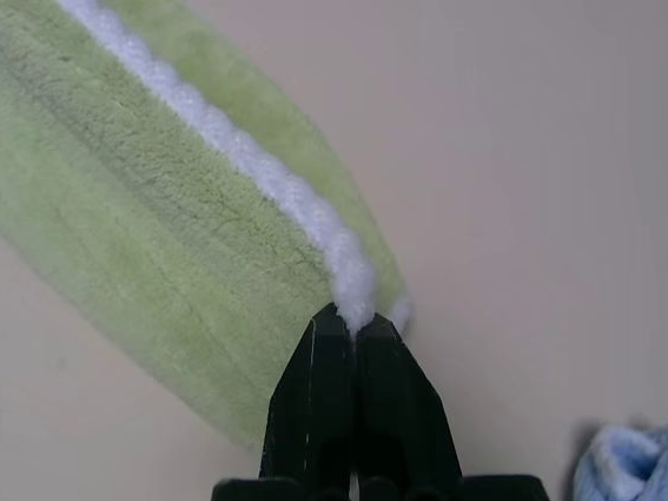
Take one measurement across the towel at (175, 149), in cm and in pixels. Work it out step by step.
Real size ≈ 12.1 cm
Edges: (45, 280), (255, 70)
Size in the image = √((255 − 45)² + (280 − 70)²) = 297 px
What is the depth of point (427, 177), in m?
0.227
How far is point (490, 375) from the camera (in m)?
0.206
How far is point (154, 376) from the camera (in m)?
0.171
